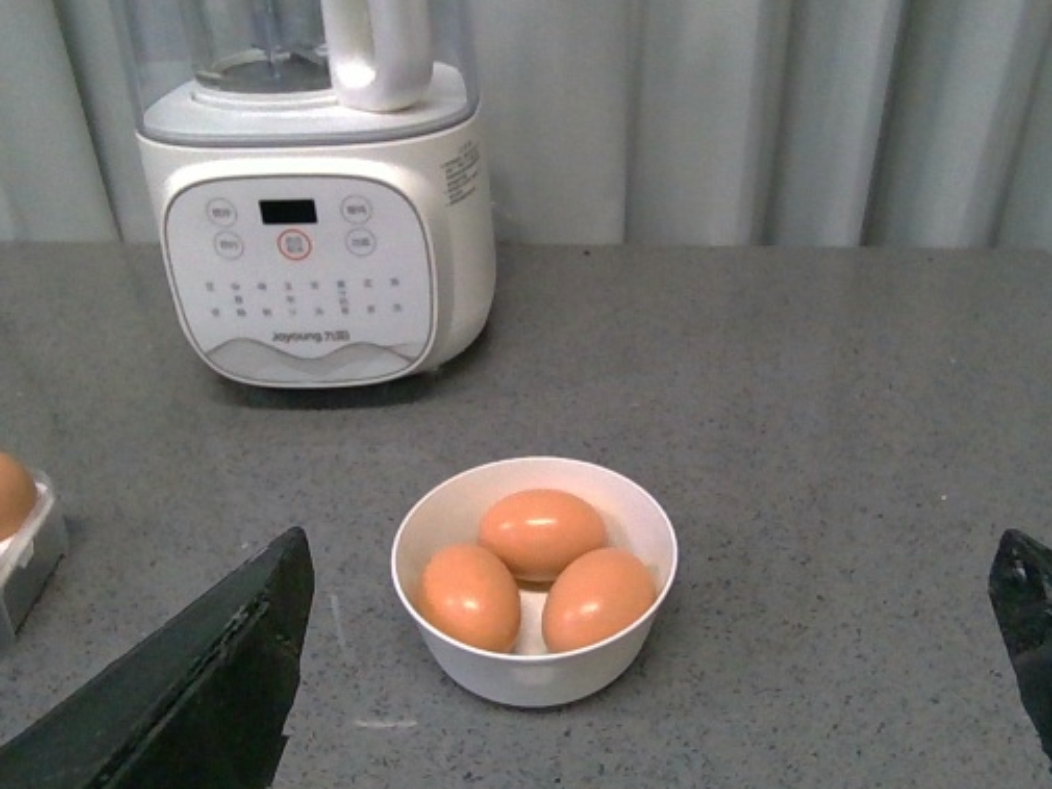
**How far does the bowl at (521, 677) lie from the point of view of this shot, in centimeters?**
~31.5 cm.

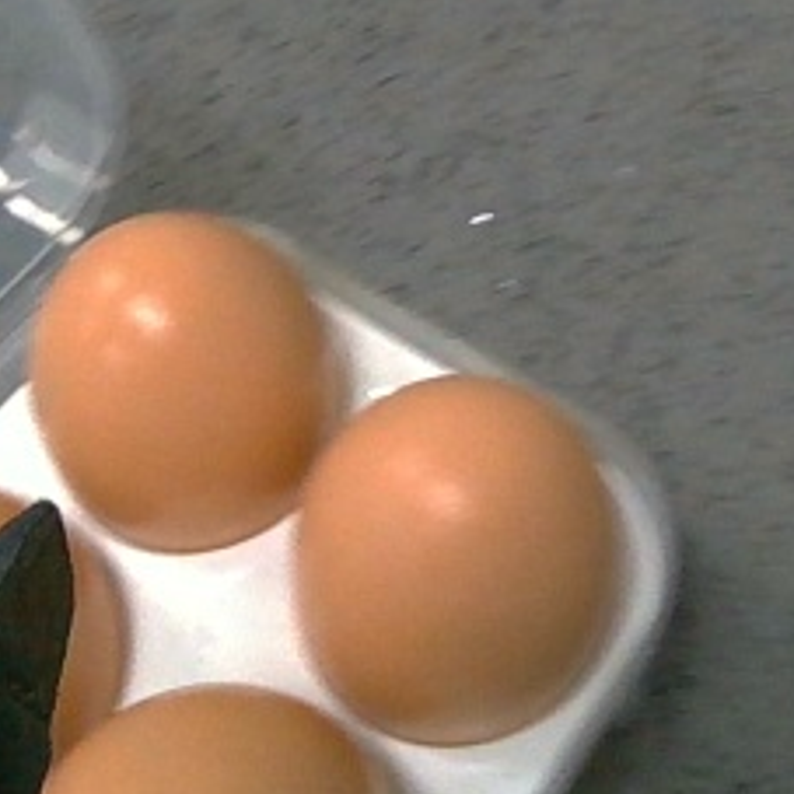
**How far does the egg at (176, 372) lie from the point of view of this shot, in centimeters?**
~17.4 cm.

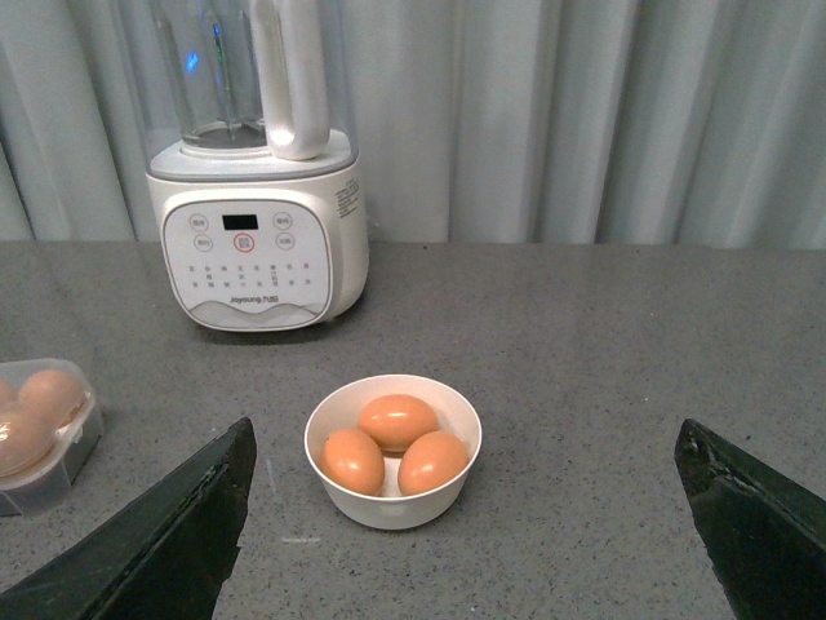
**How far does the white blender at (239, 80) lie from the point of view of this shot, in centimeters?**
~49.2 cm.

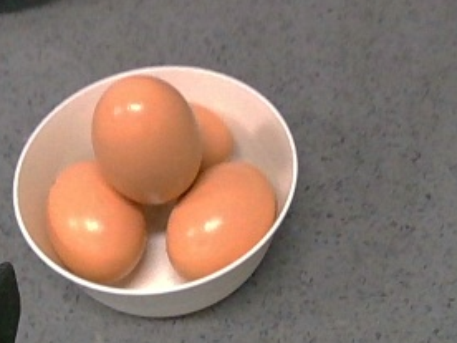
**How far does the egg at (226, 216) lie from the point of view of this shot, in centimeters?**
~26.3 cm.

